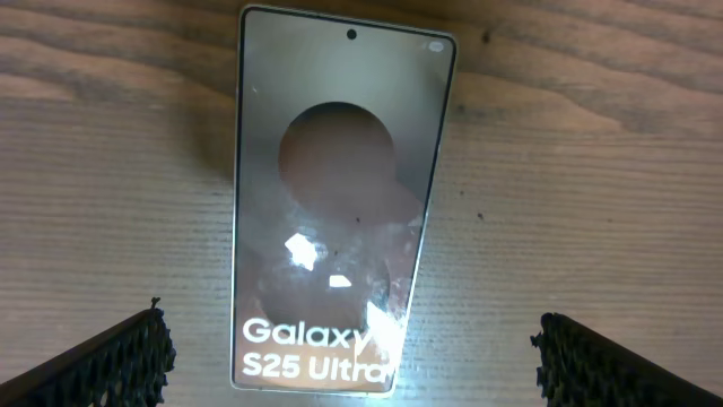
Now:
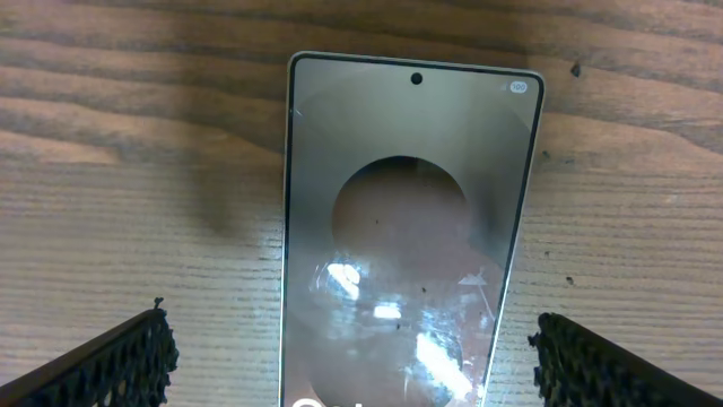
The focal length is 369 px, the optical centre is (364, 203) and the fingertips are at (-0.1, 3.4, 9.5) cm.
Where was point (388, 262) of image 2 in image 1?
[329, 197]
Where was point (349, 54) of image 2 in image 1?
[293, 9]
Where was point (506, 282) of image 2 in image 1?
[425, 217]
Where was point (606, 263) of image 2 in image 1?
[509, 203]
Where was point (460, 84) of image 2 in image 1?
[387, 41]
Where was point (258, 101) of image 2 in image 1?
[212, 48]
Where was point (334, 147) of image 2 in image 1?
[280, 93]
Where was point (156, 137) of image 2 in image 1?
[114, 77]
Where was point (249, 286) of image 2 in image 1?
[203, 219]
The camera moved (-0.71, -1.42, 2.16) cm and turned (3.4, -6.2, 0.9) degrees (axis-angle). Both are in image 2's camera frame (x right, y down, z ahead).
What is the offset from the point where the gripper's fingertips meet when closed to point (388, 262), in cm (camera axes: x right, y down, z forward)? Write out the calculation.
Match in image 1: (329, 197)
Lens distortion: small
With the camera's turn undone = (329, 197) rotated by (-3.4, 6.2, -0.9) degrees = (369, 219)
Shift in y = 219 - 262 = -43 px
Pixels from centre = 219 - 203 = 16 px
Depth = (focal length · move down - pixels from centre · move ahead) / shift = (369 · (-1.42) - 16 · 2.16) / (-43) = (-523.98 - 34.56) / (-43) = -558.54 / (-43) = 13.0 cm
Right of the camera = (x - centre x) · depth / focal length = (388 - 364) · 13.0 / 369 = 0.8 cm
Down from the camera = (y - centre y) · depth / focal length = (262 - 203) · 13.0 / 369 = 2.1 cm
From the fingertips = (right, down, depth) - fingertips = (0.8, 2.1, 13.0) - (-0.1, 3.4, 9.5) = (0.9, -1.3, 3.5) cm
Between the fingers? no
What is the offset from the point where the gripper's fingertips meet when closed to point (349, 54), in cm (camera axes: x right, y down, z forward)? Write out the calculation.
Match in image 1: (293, 9)
Lens distortion: small
With the camera's turn undone = (293, 9) rotated by (-3.4, 6.2, -0.9) degrees = (332, 40)
Shift in x = 332 - 349 = -17 px
Pixels from centre = 332 - 364 = -32 px
Depth = (focal length · move right - pixels from centre · move ahead) / shift = (369 · (-0.71) - (-32) · 2.16) / (-17) = (-261.99 - (-69.12)) / (-17) = -192.87 / (-17) = 11.3 cm
Right of the camera = (x - centre x) · depth / focal length = (349 - 364) · 11.3 / 369 = -0.5 cm
Down from the camera = (y - centre y) · depth / focal length = (54 - 203) · 11.3 / 369 = -4.6 cm
From the fingertips = (right, down, depth) - fingertips = (-0.5, -4.6, 11.3) - (-0.1, 3.4, 9.5) = (-0.4, -8.0, 1.8) cm
Between the fingers? no
